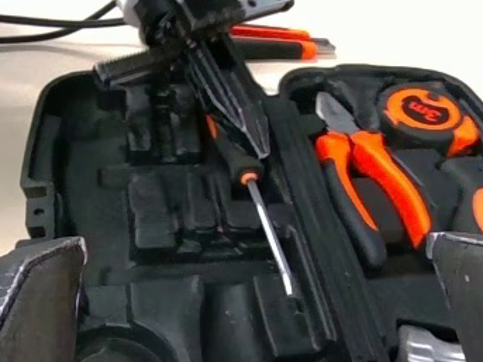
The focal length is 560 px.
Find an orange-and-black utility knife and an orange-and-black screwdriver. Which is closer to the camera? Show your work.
Orange-and-black utility knife: at (420, 114), depth ≈ 34.3 cm
Orange-and-black screwdriver: at (245, 169), depth ≈ 29.7 cm
Comparison: 29.7 < 34.3
Closer to the camera: orange-and-black screwdriver
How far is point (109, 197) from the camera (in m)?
0.295
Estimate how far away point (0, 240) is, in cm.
27.8
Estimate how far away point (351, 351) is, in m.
0.225
